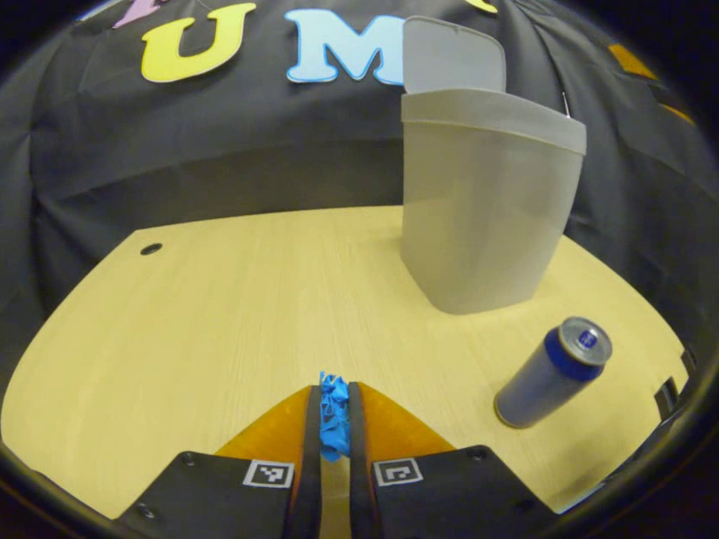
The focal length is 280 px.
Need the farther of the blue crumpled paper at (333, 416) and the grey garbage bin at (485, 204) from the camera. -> The grey garbage bin
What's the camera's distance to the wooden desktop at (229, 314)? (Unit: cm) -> About 34.4cm
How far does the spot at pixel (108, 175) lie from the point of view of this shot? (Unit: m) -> About 0.485m
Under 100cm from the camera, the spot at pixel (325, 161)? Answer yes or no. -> Yes
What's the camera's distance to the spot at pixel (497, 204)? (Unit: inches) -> About 10.2in
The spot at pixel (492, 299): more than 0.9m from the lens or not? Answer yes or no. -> No
